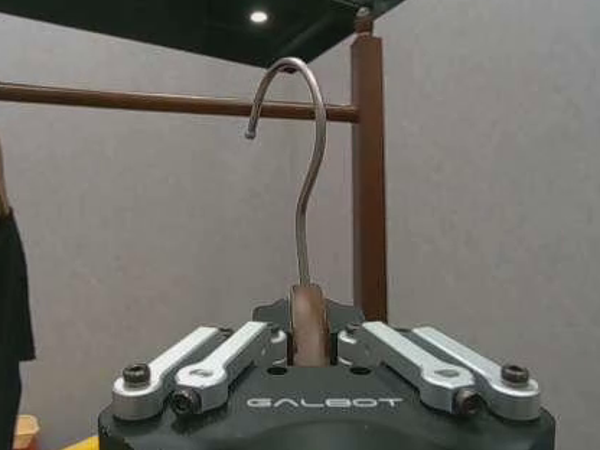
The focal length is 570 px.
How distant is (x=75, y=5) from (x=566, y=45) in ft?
17.492

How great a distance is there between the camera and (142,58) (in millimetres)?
2456

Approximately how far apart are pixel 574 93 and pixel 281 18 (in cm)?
498.2

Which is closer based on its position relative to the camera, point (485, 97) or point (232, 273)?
point (485, 97)

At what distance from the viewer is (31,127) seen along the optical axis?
2.197 meters

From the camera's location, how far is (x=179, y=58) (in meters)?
2.485

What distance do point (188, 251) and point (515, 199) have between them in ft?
4.966

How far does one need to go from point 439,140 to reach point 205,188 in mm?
1219

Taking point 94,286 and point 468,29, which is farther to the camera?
point 94,286

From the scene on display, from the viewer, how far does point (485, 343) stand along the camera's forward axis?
1.410 metres

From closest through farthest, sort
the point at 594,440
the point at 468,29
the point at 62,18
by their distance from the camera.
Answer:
the point at 594,440, the point at 468,29, the point at 62,18

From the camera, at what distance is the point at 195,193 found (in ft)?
8.315

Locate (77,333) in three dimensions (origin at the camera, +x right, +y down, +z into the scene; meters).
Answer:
(-0.887, 0.433, 2.249)

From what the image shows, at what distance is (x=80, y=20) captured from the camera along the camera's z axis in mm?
5369

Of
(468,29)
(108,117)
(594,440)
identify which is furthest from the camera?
(108,117)

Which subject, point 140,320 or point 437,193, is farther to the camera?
point 140,320

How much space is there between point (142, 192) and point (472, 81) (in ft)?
4.823

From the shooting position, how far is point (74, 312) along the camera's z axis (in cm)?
225.0

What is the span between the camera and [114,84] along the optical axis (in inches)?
88.98

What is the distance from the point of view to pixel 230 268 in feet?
8.507

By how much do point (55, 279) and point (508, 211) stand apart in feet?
5.597

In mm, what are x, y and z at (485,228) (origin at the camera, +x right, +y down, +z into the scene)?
(468, 7, 1452)

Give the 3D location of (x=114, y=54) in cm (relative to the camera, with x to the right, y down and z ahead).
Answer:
(-80.9, -74.7, 239.6)
